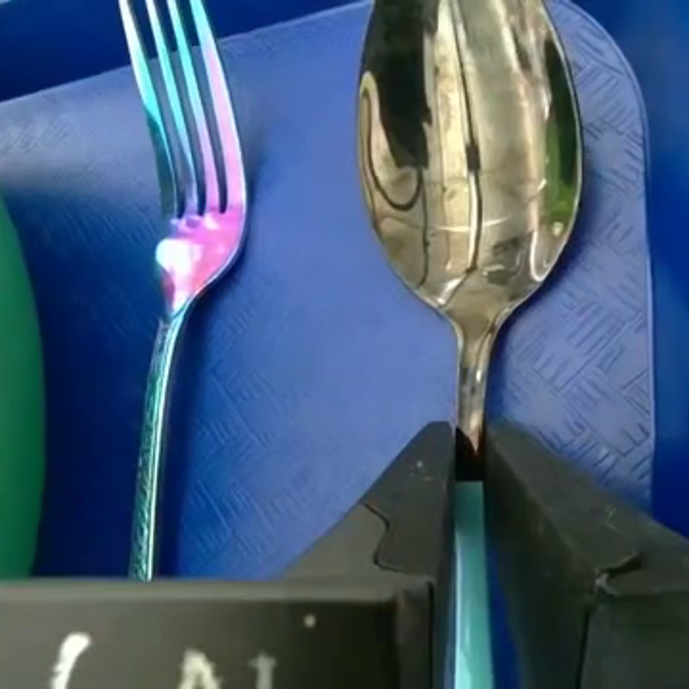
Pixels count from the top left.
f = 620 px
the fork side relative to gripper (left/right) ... Left
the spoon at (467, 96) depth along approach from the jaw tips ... 2.7cm
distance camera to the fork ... 14.2cm
